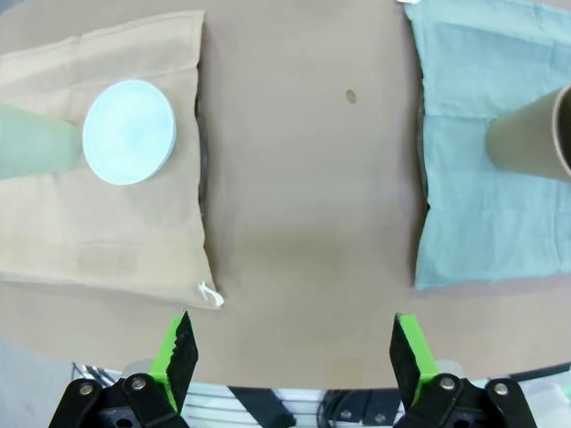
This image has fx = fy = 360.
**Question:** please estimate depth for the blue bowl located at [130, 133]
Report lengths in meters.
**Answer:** 0.356 m or so.

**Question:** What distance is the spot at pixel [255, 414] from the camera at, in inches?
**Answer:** Roughly 23.0 in from the viewpoint.

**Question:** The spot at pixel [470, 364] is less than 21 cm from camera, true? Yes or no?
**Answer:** no

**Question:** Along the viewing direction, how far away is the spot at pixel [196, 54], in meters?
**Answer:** It's about 0.372 m away.

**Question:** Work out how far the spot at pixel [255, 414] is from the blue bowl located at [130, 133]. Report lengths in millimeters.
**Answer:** 518 mm

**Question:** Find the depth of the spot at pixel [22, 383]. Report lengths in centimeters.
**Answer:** That's 158.1 cm.

